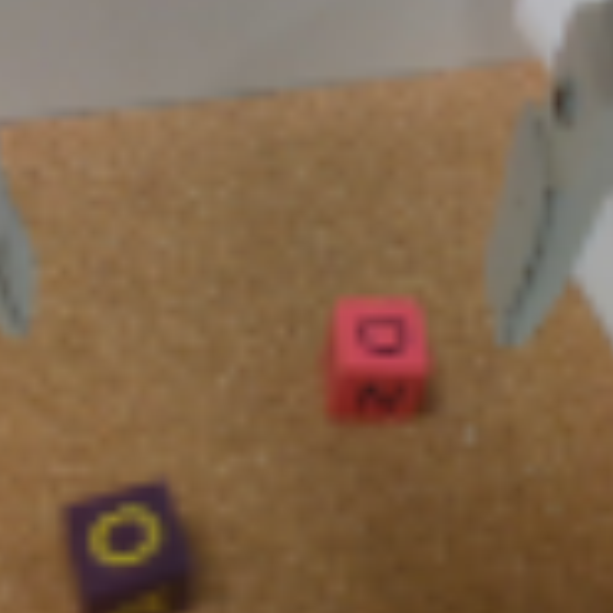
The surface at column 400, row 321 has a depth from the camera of 41.5 cm.
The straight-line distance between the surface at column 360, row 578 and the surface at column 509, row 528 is 6.4 cm.
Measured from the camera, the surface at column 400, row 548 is 39.5 cm away.
